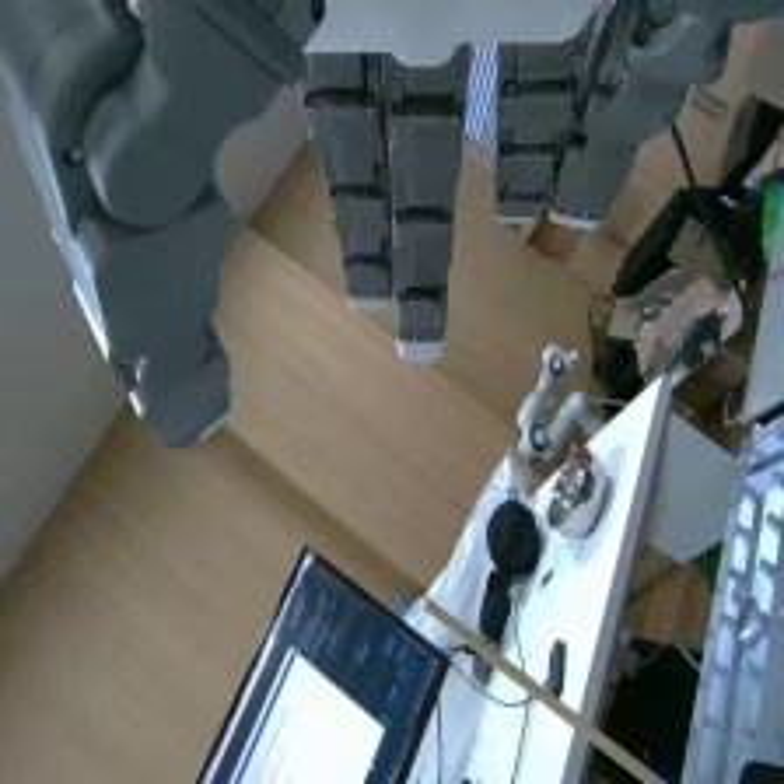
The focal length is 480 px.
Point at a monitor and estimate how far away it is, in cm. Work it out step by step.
Position in the image: (337, 691)
Edges: (254, 666), (419, 742)
Span in the image = √((419 − 254)² + (742 − 666)²) = 182 px
True span ≈ 32.5 cm
Depth = focal length × true span / span in the image = 480 × 32.5 / 182 = 85.7 cm
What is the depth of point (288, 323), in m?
2.797
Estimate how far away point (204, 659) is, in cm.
236.5
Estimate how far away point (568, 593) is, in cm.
72.3
